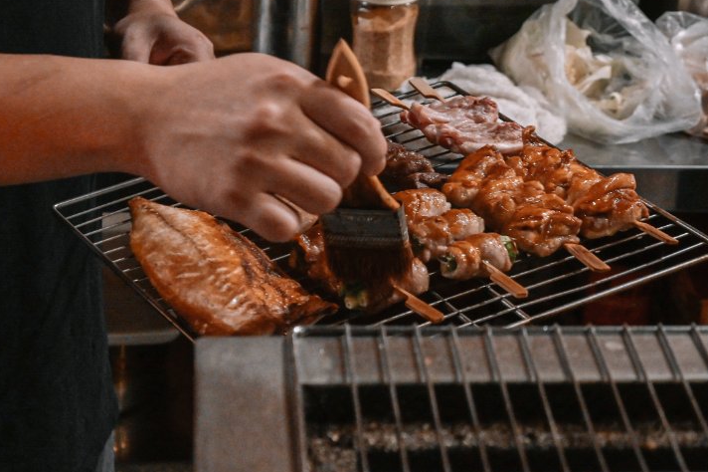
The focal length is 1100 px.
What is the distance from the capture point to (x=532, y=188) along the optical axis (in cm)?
216

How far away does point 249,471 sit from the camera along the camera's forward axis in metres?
0.88

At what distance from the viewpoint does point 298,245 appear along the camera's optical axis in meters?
1.91

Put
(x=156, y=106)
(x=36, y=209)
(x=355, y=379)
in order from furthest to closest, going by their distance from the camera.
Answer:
(x=36, y=209) > (x=156, y=106) > (x=355, y=379)

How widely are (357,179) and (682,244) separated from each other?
1181 millimetres

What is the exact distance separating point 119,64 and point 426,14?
6.55 feet

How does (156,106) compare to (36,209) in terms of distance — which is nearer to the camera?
(156,106)

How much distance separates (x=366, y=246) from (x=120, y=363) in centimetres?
185

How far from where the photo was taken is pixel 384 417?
101 centimetres

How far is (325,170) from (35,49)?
687 mm

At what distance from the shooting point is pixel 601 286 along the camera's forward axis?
308cm

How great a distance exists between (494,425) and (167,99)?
535 mm

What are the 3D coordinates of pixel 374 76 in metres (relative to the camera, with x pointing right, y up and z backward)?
(0.06, 0.43, -2.96)

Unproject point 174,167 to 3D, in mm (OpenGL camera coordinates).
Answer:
(-207, 79, -1267)

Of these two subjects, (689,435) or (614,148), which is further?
(614,148)

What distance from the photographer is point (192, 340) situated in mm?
1412

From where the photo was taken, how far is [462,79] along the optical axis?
9.82ft

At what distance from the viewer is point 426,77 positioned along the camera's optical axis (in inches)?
126

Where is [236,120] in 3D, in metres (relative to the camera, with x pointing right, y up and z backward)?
(-0.13, 0.13, -1.24)

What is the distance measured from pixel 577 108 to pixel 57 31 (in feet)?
5.12

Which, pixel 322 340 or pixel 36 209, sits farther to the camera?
pixel 36 209

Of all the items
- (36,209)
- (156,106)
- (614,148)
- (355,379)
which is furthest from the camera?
(614,148)

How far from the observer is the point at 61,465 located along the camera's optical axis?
1964 mm
